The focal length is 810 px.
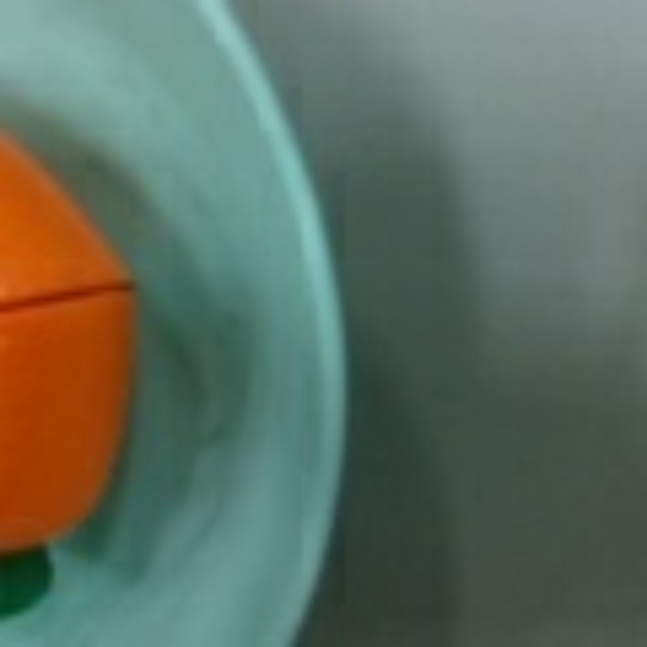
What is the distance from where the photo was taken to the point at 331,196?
0.425ft

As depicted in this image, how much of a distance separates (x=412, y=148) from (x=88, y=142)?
0.05m

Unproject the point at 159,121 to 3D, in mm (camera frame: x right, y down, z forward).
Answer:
(-28, -33, 121)

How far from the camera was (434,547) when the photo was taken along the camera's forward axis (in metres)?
0.13

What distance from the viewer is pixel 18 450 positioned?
0.10 m

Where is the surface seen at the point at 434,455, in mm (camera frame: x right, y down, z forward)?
(14, 17, 130)

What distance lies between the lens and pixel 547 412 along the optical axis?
0.13 m

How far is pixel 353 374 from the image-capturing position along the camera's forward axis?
0.13 m

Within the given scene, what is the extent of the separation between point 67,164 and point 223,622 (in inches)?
2.97

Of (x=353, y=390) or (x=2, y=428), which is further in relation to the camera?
(x=353, y=390)

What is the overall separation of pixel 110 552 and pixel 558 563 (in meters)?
0.07

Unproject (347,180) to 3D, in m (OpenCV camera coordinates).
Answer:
(0.000, -0.027, 0.129)

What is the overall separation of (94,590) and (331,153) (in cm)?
7.8

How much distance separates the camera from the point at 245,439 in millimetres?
119

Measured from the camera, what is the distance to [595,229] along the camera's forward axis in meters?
0.13

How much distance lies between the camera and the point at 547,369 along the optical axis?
0.421 ft

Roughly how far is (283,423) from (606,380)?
53mm

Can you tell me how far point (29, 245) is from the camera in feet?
0.34

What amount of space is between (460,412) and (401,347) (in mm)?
14
